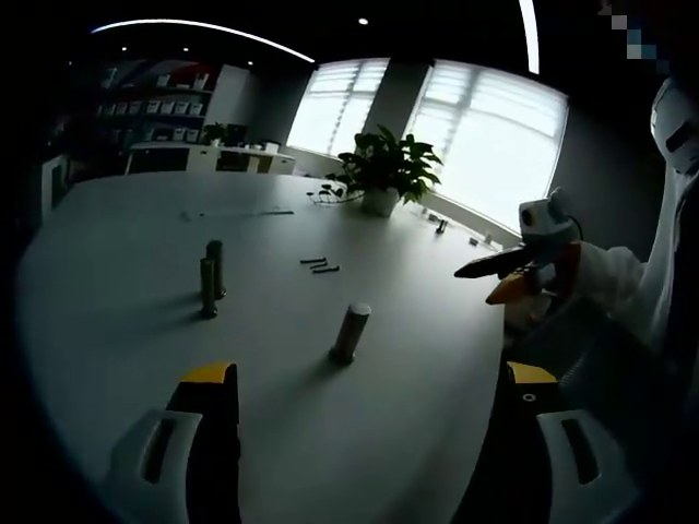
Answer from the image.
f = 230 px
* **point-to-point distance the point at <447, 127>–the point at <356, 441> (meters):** 2.81
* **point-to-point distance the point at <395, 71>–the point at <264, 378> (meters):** 3.47
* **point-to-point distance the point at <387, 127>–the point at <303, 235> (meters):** 2.69
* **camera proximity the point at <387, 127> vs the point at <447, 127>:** point at <447, 127>
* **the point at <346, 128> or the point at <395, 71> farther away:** point at <346, 128>
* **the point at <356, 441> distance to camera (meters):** 0.14
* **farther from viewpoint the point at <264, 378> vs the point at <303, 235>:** point at <303, 235>
